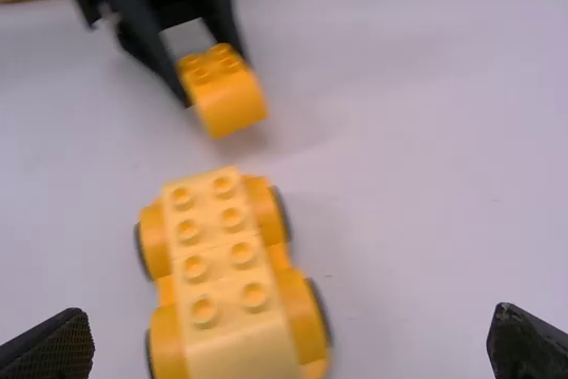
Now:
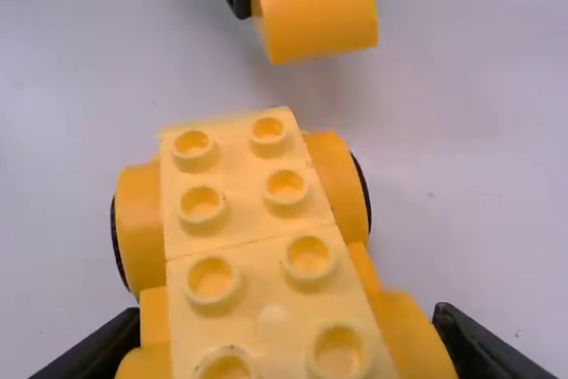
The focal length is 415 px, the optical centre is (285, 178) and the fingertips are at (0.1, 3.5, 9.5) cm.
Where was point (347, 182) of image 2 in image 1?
[269, 210]
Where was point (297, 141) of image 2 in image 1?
[239, 188]
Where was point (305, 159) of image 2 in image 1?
[243, 199]
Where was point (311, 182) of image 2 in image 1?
[246, 212]
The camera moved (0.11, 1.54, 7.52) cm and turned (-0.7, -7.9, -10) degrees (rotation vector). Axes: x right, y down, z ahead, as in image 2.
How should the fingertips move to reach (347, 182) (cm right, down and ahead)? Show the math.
Same point in image 1: (269, 210)
Lens distortion: small
Corrected for the turn = (269, 210) rotated by (0.7, 7.9, 10) degrees = (321, 207)
Shift in x = 321 - 347 = -26 px
Pixels from centre = 321 - 285 = 36 px
Depth = (focal length * move right - pixels from centre * move ahead) / shift = (415 * 0.11 - 36 * 7.52) / (-26) = (45.65 - 270.72) / (-26) = -225.07 / (-26) = 8.7 cm
Right of the camera = (x - centre x) * depth / focal length = (347 - 285) * 8.7 / 415 = 1.3 cm
Down from the camera = (y - centre y) * depth / focal length = (182 - 178) * 8.7 / 415 = 0.1 cm
From the fingertips = (right, down, depth) - fingertips = (1.3, 0.1, 8.7) - (0.1, 3.5, 9.5) = (1.2, -3.4, -0.8) cm
Between the fingers? no
